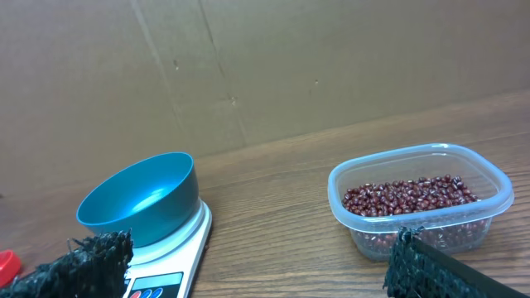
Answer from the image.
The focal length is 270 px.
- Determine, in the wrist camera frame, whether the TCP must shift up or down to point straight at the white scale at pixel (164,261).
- down
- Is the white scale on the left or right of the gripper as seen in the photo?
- left
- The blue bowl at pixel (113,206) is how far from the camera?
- around 41.6 centimetres
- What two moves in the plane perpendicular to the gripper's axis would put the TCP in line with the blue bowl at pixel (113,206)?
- left 23.5 centimetres, down 18.5 centimetres
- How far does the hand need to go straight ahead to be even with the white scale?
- around 17.6 centimetres
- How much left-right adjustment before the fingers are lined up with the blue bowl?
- left 23.5 centimetres
